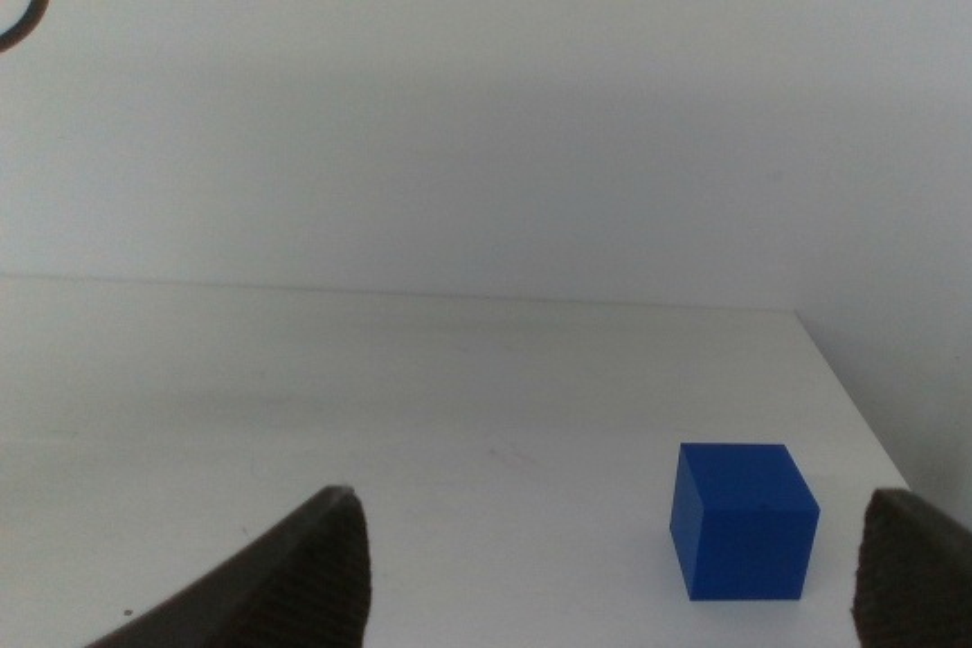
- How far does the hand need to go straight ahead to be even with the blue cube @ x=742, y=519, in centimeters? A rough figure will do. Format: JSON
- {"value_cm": 19}
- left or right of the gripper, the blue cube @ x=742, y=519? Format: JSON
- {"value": "right"}
